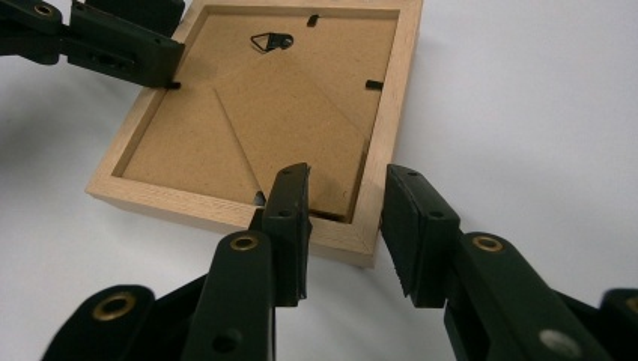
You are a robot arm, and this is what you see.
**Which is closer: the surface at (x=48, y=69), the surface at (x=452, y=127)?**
surface at (x=452, y=127)

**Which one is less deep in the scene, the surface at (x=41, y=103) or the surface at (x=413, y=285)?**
surface at (x=413, y=285)

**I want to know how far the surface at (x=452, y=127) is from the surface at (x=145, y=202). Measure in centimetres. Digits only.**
13.2

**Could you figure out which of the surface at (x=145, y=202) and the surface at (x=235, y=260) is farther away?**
surface at (x=145, y=202)

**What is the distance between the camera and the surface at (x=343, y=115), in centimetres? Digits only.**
11.6

